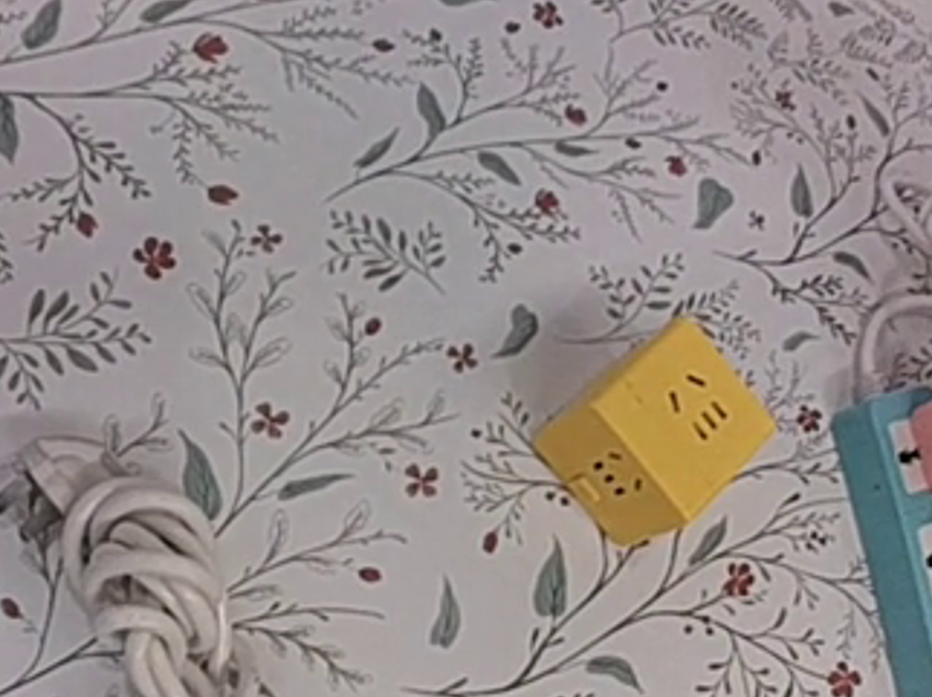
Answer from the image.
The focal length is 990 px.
(1) Would the yellow cube plug have to move rightward in the picture to reach its centre?
Solution: No.
(2) Someone sees this photo reflected in a mirror. Which half, right or left, should they look at to find the yellow cube plug?
Solution: Left.
